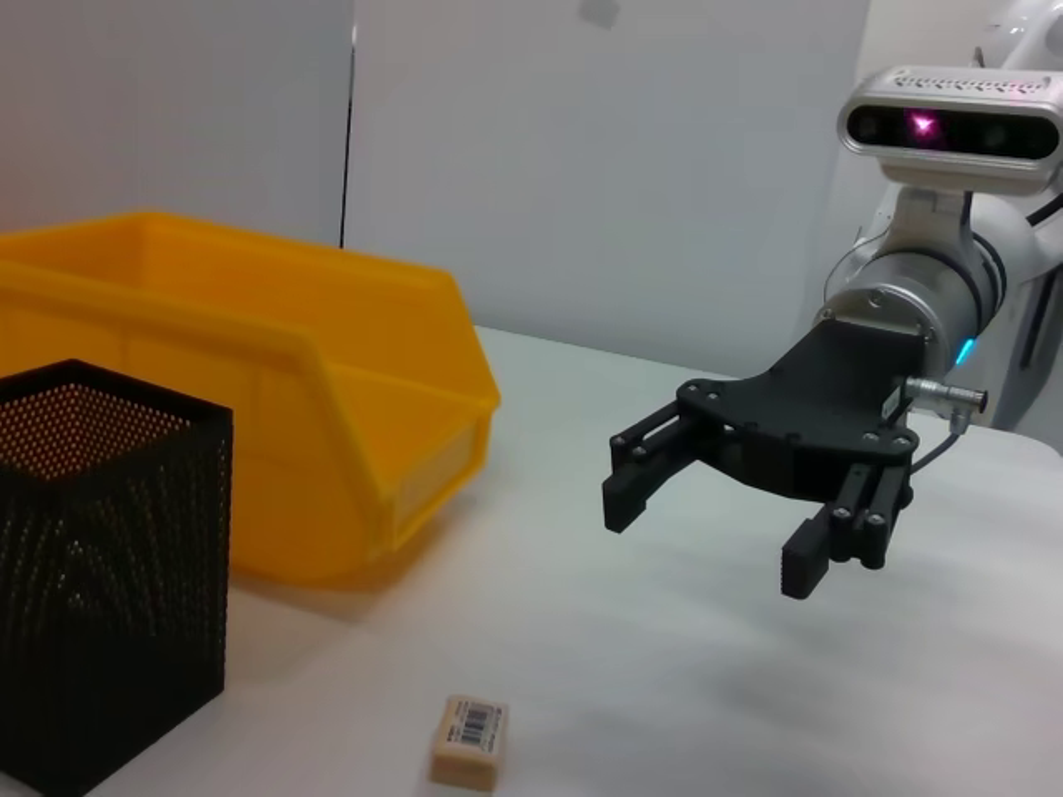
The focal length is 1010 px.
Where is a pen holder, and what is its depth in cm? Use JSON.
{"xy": [100, 581], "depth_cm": 29.7}
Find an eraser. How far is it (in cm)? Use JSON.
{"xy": [469, 738], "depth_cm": 34.4}
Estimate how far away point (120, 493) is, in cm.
29.3
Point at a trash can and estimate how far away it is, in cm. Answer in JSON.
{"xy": [251, 400], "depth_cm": 41.1}
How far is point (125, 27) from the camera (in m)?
0.578
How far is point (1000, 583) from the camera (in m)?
0.535
